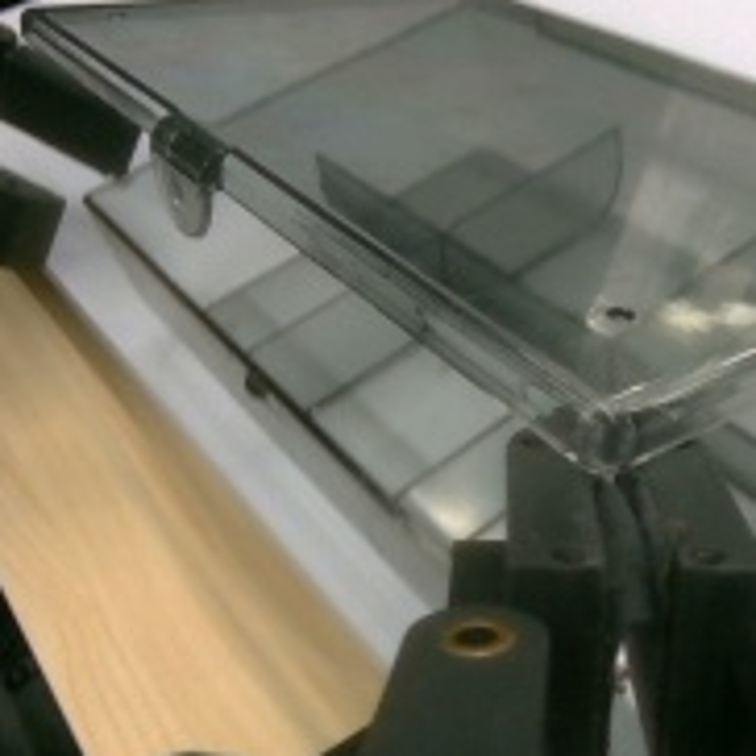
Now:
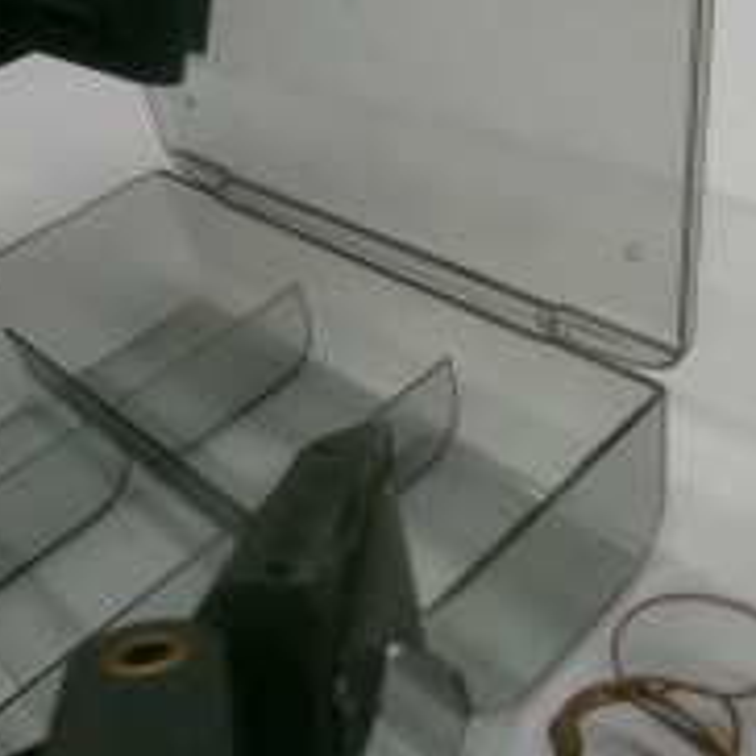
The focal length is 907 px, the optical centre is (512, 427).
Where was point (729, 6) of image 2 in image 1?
out of view
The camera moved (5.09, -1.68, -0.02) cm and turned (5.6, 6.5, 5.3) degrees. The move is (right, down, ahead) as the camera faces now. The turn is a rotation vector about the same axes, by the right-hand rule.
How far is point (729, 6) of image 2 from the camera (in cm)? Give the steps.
In image 1: out of view, so can't triangulate
Estimated depth: about 40.6 cm
